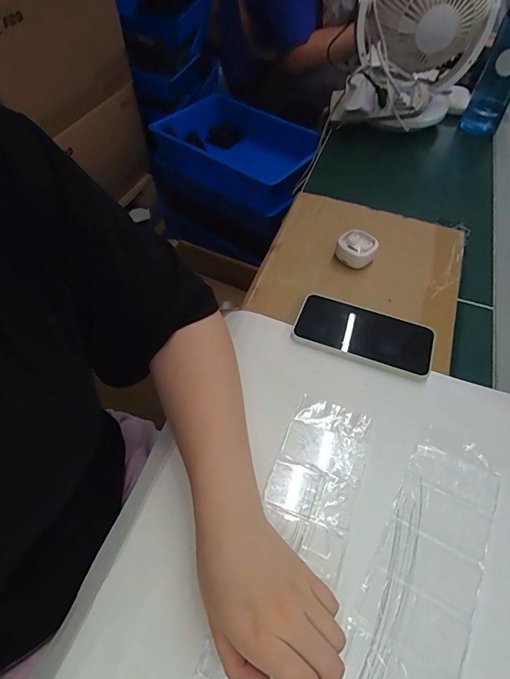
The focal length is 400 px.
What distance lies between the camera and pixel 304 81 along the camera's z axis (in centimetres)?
128.8

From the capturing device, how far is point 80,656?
303mm

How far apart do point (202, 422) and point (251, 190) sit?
79.3 cm

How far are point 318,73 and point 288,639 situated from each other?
1413 mm

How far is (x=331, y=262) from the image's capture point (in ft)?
1.849

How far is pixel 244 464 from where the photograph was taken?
0.343m

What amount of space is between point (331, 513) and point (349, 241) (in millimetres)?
349

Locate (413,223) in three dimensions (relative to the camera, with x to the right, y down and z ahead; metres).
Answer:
(0.239, -0.175, 0.610)

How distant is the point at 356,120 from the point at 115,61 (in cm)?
138.8

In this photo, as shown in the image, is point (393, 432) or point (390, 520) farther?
point (393, 432)

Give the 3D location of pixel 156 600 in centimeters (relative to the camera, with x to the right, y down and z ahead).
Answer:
(-7.9, 21.0, 32.6)

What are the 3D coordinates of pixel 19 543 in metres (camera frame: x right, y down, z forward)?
(-0.216, 0.187, 0.370)

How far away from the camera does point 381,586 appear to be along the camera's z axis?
0.335 meters

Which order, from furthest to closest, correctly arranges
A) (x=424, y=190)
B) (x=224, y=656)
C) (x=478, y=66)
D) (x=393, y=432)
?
(x=478, y=66) > (x=424, y=190) > (x=393, y=432) > (x=224, y=656)

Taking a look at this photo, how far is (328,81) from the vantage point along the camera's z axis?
119.5 centimetres

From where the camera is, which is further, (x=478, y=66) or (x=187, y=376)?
(x=478, y=66)

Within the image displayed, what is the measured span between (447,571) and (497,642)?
5.5 cm

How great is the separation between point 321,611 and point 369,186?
0.769m

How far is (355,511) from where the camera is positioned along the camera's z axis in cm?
36.4

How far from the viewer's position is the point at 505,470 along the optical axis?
39.4cm

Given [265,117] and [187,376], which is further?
[265,117]

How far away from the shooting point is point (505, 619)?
0.326 m

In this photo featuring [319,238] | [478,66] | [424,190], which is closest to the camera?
[319,238]
